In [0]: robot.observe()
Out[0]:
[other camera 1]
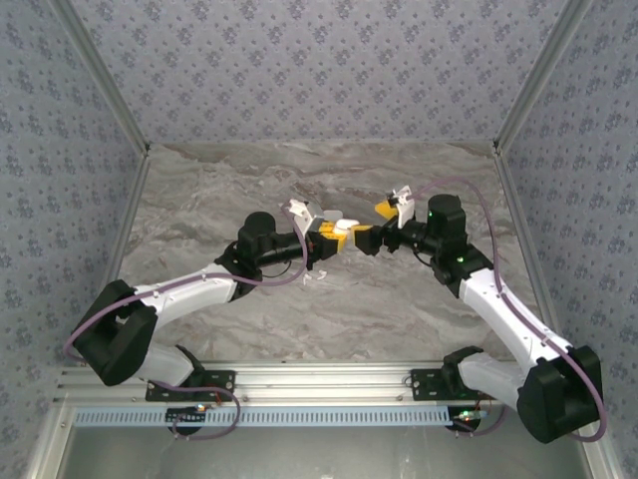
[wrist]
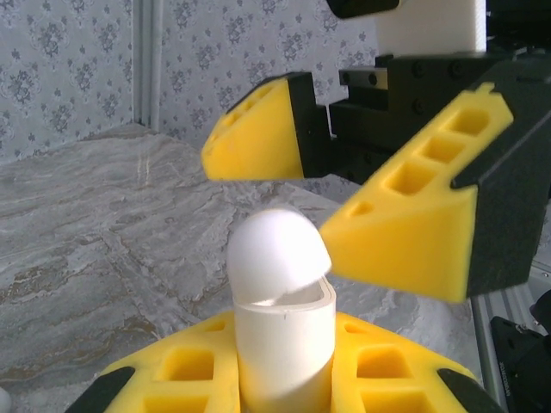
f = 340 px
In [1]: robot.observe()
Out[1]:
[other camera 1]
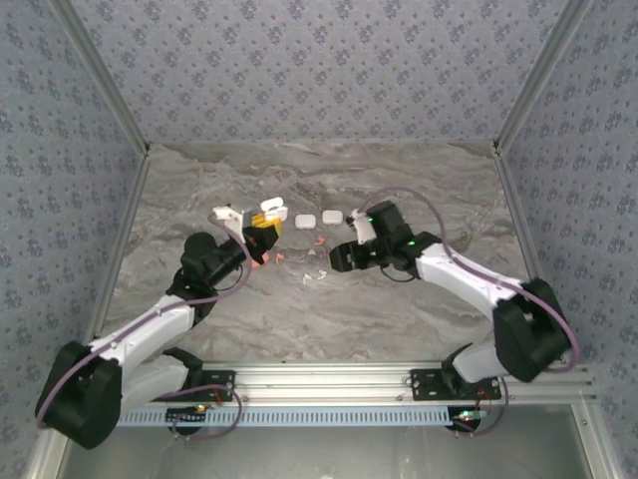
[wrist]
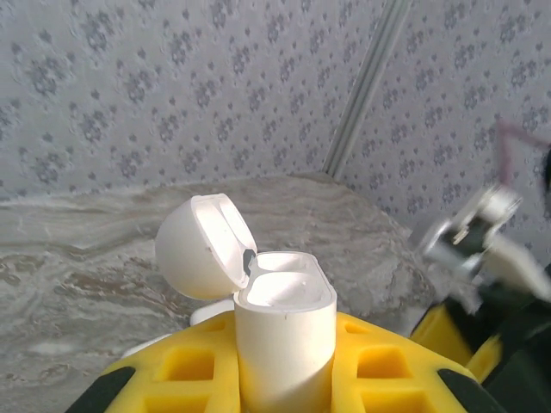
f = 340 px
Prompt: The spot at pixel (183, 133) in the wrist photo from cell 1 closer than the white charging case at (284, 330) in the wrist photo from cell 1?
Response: Nope.

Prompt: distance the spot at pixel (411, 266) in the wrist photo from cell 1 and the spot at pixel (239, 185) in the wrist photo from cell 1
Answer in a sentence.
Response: Going straight from the spot at pixel (411, 266) in the wrist photo from cell 1 to the spot at pixel (239, 185) in the wrist photo from cell 1 covers 363 mm.

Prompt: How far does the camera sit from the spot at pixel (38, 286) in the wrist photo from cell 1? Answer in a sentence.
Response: The spot at pixel (38, 286) in the wrist photo from cell 1 appears at a camera distance of 349 mm.

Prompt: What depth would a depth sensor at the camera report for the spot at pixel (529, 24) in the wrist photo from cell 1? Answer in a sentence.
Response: Along the camera's viewing axis, the spot at pixel (529, 24) in the wrist photo from cell 1 is 616 mm out.

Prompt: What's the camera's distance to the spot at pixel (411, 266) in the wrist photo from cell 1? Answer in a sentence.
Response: In camera coordinates, the spot at pixel (411, 266) in the wrist photo from cell 1 has a depth of 613 mm.

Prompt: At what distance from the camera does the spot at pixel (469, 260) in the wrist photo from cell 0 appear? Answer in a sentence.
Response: The distance from the camera to the spot at pixel (469, 260) in the wrist photo from cell 0 comes out to 75 mm.

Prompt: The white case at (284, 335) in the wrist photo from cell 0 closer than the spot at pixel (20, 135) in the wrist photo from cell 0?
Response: Yep.

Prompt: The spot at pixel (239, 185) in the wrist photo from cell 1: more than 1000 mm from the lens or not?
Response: Nope.

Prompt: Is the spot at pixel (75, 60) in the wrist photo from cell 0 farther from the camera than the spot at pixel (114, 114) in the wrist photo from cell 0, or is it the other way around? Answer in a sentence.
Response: Of the spot at pixel (75, 60) in the wrist photo from cell 0 and the spot at pixel (114, 114) in the wrist photo from cell 0, the more distant from the viewpoint is the spot at pixel (114, 114) in the wrist photo from cell 0.

